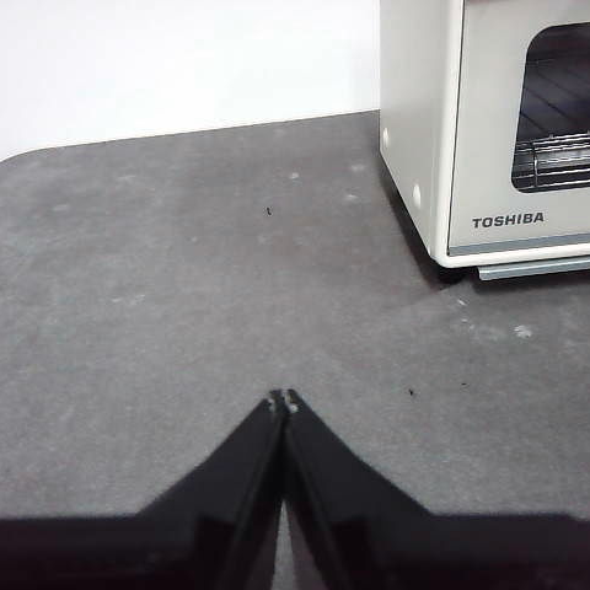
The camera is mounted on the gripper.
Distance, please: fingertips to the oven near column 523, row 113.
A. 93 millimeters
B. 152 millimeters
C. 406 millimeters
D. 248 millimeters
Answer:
D. 248 millimeters
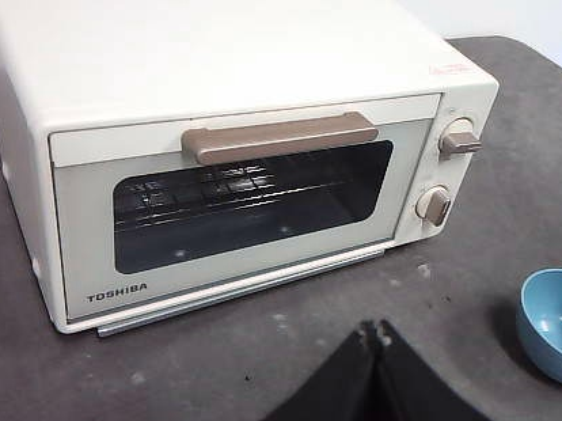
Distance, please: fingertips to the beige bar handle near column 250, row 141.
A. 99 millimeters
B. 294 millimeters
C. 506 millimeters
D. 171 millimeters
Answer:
B. 294 millimeters
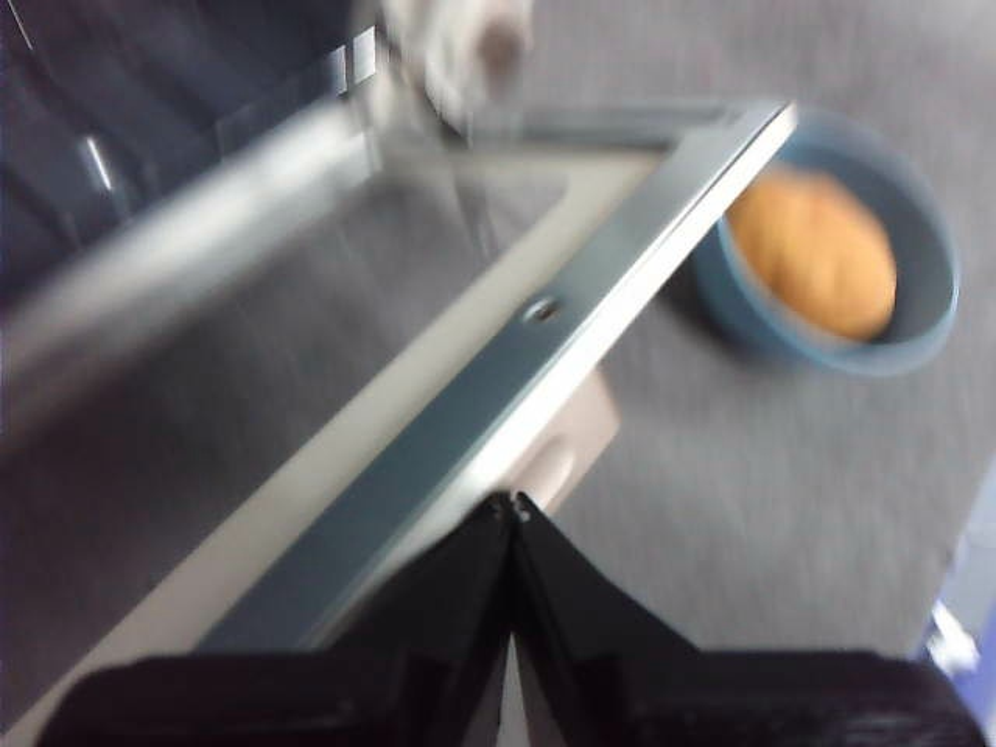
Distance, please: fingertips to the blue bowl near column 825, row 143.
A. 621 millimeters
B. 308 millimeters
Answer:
B. 308 millimeters
